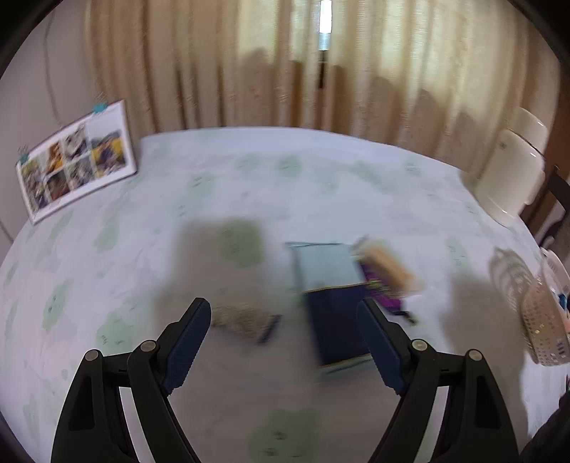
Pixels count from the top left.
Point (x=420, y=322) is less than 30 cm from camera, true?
Yes.
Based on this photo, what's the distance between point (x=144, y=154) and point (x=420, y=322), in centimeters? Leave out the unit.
51.7
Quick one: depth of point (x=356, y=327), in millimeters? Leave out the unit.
148
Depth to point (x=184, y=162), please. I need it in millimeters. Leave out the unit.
329
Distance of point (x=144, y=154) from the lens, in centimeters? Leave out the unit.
35.4
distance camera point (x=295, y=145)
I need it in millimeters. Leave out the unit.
351
